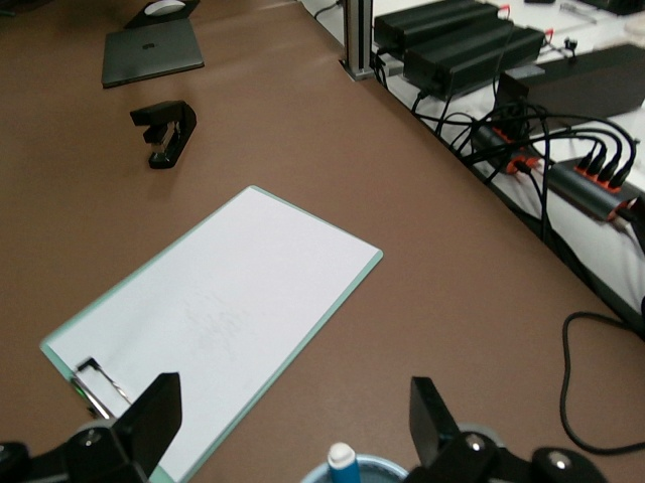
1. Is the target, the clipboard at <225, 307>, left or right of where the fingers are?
left
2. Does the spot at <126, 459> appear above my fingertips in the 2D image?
no
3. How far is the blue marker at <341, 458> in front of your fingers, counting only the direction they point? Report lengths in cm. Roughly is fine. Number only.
3
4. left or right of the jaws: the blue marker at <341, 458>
right
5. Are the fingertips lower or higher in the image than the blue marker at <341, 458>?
higher
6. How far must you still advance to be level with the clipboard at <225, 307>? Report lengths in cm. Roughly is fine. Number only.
25
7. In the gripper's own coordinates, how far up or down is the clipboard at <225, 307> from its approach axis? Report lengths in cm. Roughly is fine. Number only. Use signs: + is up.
-4
